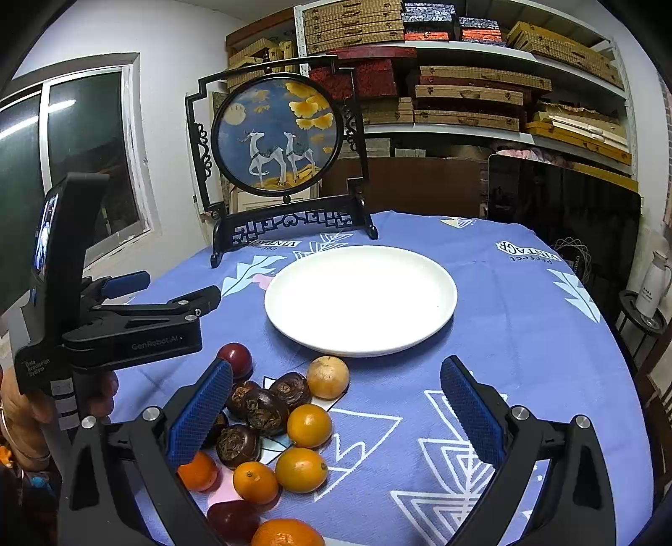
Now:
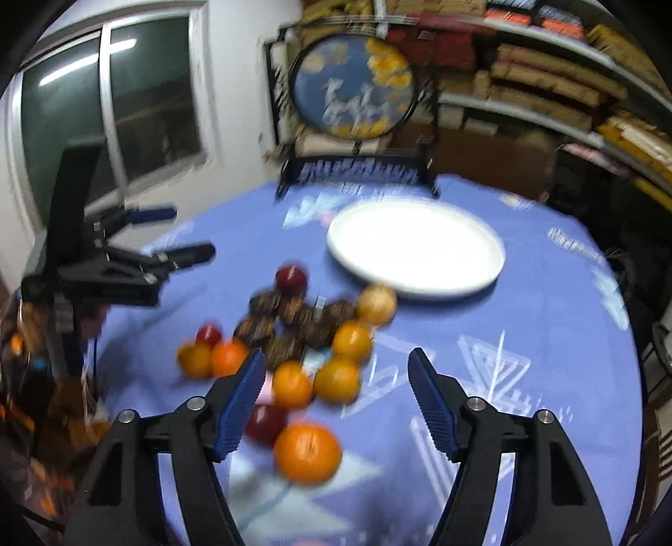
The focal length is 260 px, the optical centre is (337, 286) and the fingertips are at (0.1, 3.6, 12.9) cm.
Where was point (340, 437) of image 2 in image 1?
[316, 527]
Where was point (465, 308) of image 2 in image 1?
[425, 354]
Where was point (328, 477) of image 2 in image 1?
out of view
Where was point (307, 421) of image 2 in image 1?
[279, 516]
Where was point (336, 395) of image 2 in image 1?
[302, 483]
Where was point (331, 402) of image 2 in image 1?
[299, 494]
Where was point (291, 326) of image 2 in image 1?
[241, 413]
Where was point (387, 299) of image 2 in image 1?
[338, 368]
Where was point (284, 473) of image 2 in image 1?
out of view
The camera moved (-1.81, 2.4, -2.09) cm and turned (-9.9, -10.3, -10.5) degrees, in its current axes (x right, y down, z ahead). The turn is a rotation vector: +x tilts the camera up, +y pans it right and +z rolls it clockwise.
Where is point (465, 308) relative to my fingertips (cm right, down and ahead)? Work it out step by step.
Match in image 1: (425, 354)
Lens distortion: too large to triangulate
Depth by eye: about 28.0 cm
Right of the camera: about 15.1 cm
Down from the camera: about 2.6 cm
From the fingertips = (right, down, depth) - fingertips = (15.1, 2.6, 28.0) - (0.1, 3.6, 12.9) = (15.0, -1.0, 15.1) cm
Is that point where the fingertips would close? no
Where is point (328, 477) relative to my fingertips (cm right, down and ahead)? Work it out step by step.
Match in image 1: out of view, so can't triangulate
Depth by eye: about 13.6 cm
Right of the camera: about -0.6 cm
Down from the camera: about 12.6 cm
From the fingertips = (right, down, depth) - fingertips = (-0.6, 12.6, 13.6) - (0.1, 3.6, 12.9) = (-0.7, 9.0, 0.7) cm
Is that point where the fingertips would close? no
